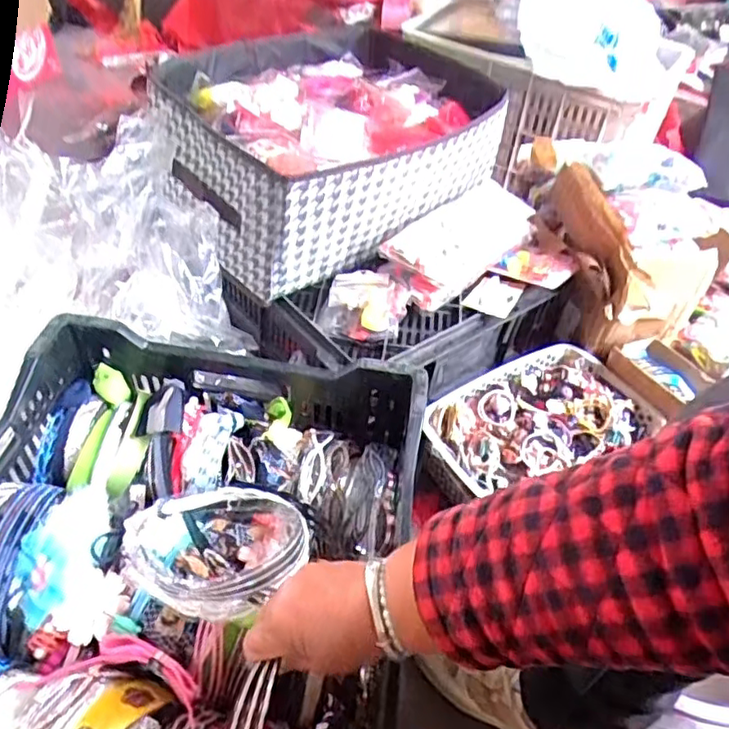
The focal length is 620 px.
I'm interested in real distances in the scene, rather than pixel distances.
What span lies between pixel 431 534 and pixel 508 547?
5.7 centimetres

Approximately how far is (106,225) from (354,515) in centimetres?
49.5

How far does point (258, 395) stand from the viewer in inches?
27.98

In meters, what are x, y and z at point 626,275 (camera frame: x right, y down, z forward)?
(0.336, -0.115, 0.794)

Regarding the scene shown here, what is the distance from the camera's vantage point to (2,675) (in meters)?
0.49

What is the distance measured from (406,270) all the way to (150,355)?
0.32m

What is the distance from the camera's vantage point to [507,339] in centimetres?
87.9

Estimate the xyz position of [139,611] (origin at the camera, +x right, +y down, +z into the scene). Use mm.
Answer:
(-186, 205, 512)

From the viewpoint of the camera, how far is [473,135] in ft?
2.64

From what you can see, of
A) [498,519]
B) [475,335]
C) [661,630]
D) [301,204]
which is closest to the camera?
[661,630]

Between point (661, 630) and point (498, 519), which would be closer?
point (661, 630)

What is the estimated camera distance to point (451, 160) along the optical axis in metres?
0.79

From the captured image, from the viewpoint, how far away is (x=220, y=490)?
591 millimetres

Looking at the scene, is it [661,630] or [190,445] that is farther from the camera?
[190,445]

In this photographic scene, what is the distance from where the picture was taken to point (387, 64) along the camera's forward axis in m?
0.99

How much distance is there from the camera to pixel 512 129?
50.49 inches

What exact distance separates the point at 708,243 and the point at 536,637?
2.129 ft

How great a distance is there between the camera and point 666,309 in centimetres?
81.8

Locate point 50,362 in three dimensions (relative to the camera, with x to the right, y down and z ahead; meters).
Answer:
(-0.324, -0.002, 0.639)

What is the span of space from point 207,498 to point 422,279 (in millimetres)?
357

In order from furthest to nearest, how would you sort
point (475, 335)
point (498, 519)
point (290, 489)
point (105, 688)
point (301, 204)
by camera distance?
point (475, 335) → point (301, 204) → point (290, 489) → point (105, 688) → point (498, 519)

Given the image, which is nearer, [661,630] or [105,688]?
[661,630]

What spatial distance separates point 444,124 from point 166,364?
472 millimetres
